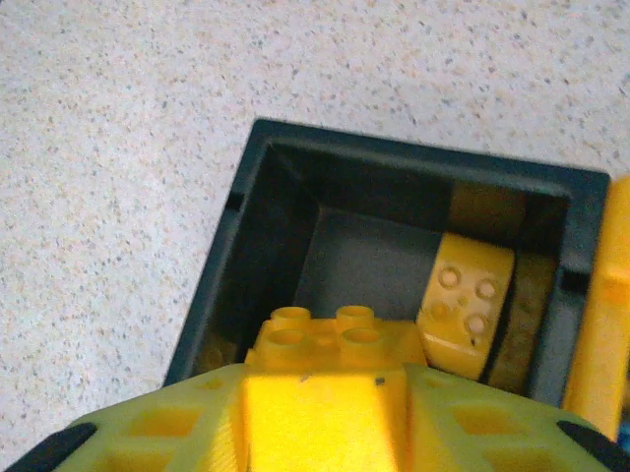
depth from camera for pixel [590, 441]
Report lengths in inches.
Maybe 2.3 in.

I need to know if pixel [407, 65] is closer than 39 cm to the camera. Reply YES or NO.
YES.

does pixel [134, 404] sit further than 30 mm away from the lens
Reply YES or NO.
YES.

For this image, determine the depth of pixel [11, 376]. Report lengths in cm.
Pixel [11, 376] sits about 25.1 cm away.

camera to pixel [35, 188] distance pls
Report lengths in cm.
The depth is 28.3 cm.

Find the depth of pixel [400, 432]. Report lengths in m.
0.076 m.

